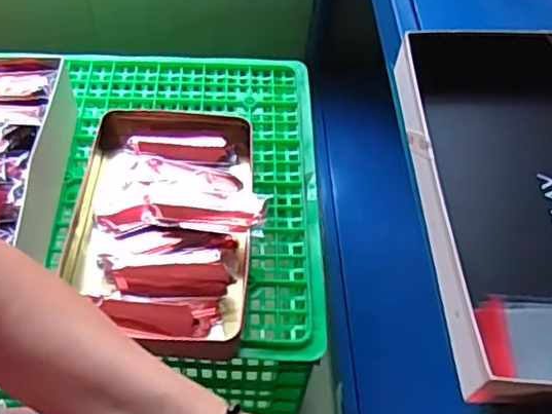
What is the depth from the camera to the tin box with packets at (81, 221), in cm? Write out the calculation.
Edge pixels: (154, 110), (156, 355)
Actual size across the view ~ 29.6 cm
Size in the image = sqrt((156 - 154)**2 + (355 - 110)**2) = 245 px
Focal length ~ 610 px
Depth = focal length * actual size / size in the image = 610 * 29.6 / 245 = 73.7 cm
